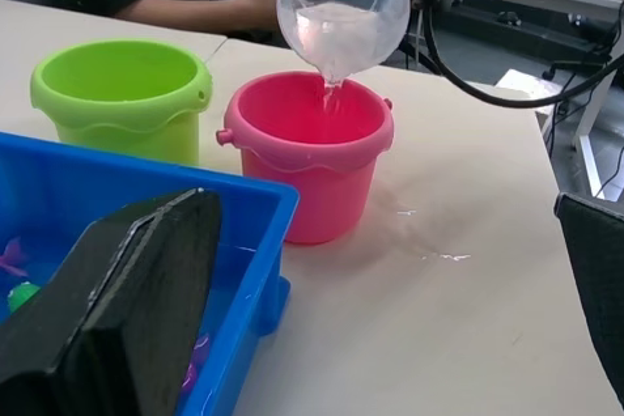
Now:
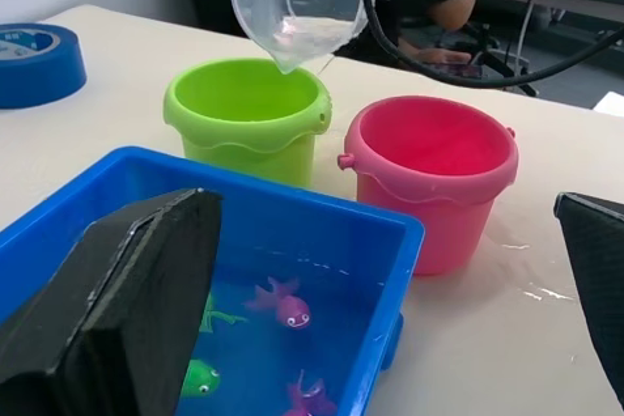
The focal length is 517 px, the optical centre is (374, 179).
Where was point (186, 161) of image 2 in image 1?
[59, 145]
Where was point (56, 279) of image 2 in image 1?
on the gripper
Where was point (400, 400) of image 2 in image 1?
[287, 360]
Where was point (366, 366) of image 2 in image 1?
[238, 324]
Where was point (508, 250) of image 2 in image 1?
[395, 216]
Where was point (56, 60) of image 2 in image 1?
out of view
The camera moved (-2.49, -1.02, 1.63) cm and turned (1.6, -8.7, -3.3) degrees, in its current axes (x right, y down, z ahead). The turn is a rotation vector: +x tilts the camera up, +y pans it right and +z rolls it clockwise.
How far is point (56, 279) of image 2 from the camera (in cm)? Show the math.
Match in image 1: it moves with the camera, so can't triangulate
Depth by eye ≈ 6.2 cm
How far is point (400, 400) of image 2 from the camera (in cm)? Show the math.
Match in image 1: (287, 360)
Lens distortion: small
Corrected for the turn = (287, 360) rotated by (-1.6, 8.7, 3.3) degrees = (355, 370)
Disparity in x = 355 - 400 = -45 px
Pixels from centre = 355 - 374 = -19 px
Depth = (focal length * move right - pixels from centre * move ahead) / disparity = (517 * (-2.49) - (-19) * 1.63) / (-45) = (-1287.33 - (-30.97)) / (-45) = -1256.36 / (-45) = 27.9 cm
